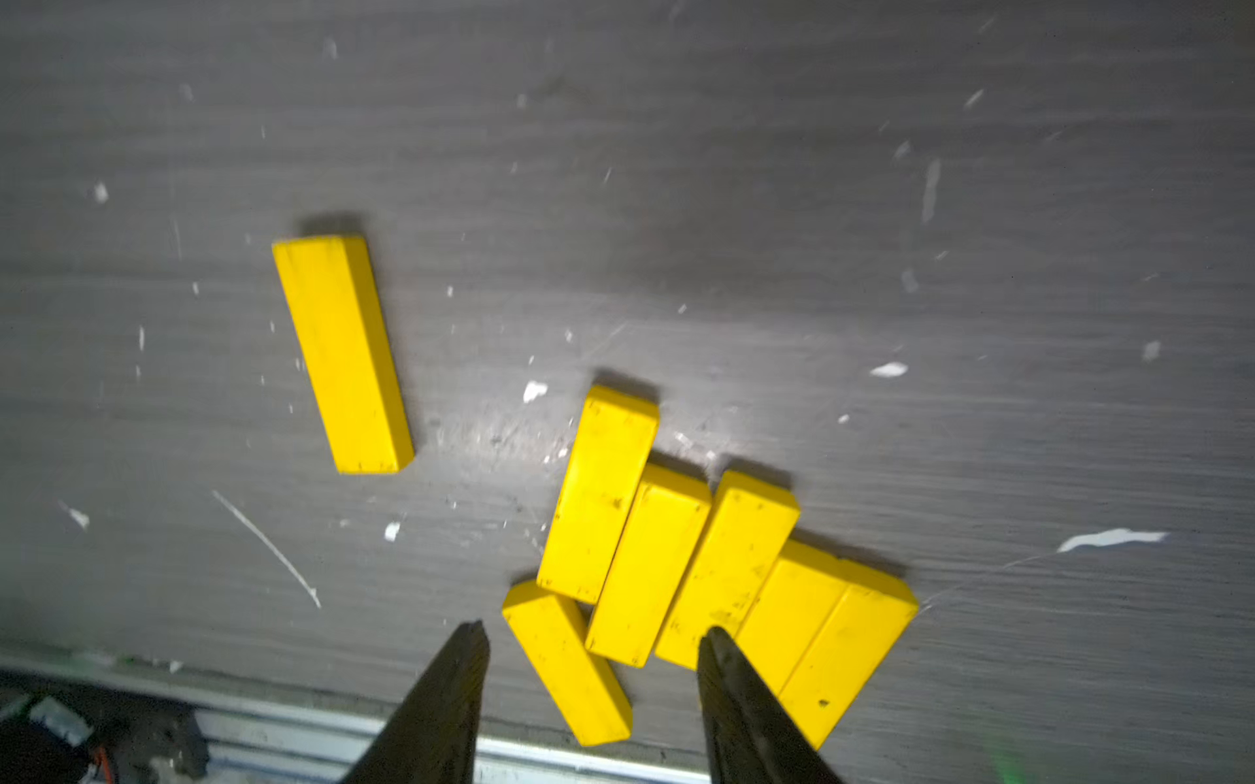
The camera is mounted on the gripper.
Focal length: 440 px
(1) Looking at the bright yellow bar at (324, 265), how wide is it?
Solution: 3.4cm.
